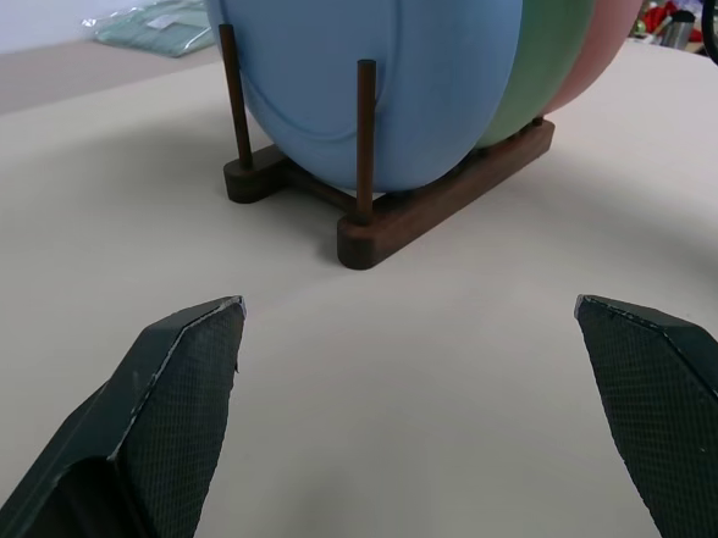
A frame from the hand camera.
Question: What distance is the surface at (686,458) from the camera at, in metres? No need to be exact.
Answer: 0.07 m.

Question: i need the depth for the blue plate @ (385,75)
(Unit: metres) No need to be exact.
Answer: 0.21 m.

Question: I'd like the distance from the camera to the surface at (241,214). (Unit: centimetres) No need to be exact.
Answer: 30 cm.

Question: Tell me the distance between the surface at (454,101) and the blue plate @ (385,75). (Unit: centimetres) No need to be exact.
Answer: 3 cm.

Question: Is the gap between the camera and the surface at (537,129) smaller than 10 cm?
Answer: No.

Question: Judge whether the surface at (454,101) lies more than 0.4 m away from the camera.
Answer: No.

